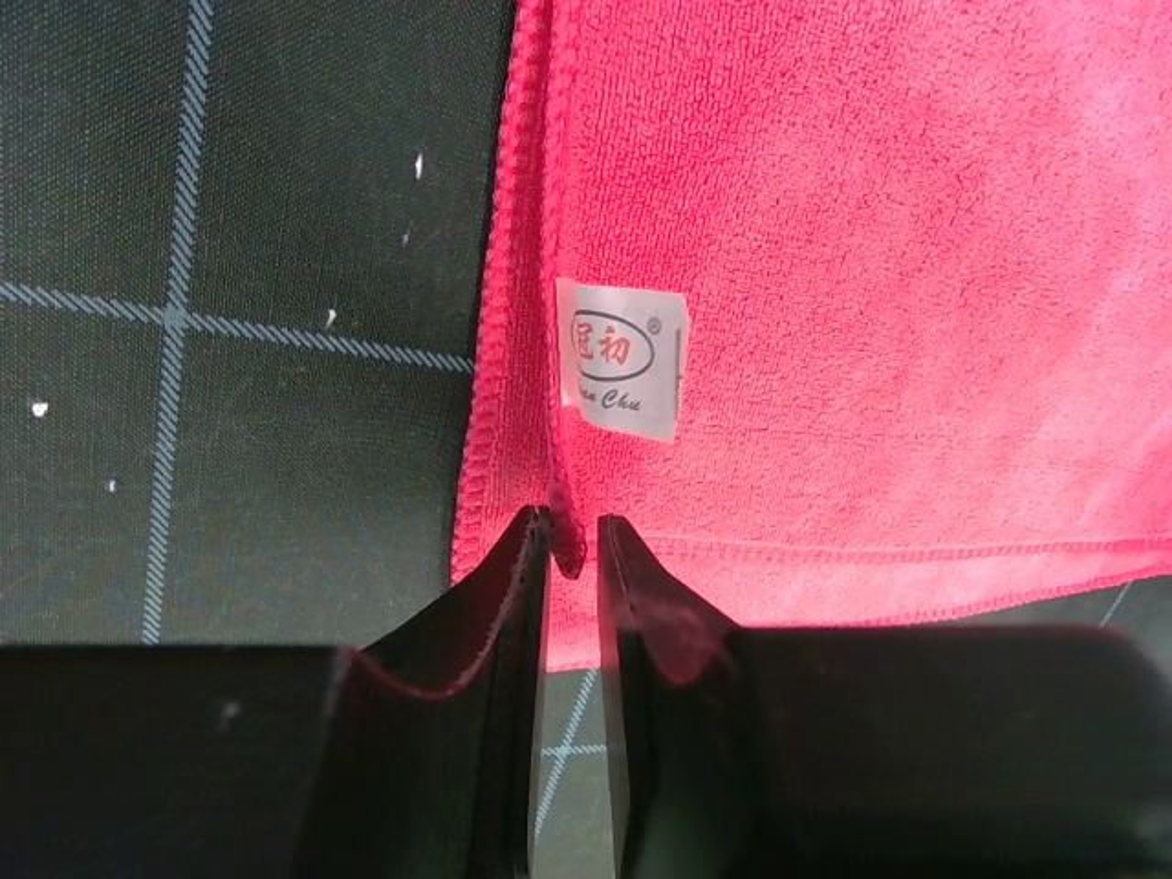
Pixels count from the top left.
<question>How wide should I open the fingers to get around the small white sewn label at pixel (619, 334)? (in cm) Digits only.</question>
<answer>2.3</answer>
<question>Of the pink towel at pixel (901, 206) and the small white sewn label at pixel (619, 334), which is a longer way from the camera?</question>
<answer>pink towel</answer>
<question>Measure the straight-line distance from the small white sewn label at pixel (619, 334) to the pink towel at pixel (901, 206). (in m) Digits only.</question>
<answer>0.073</answer>
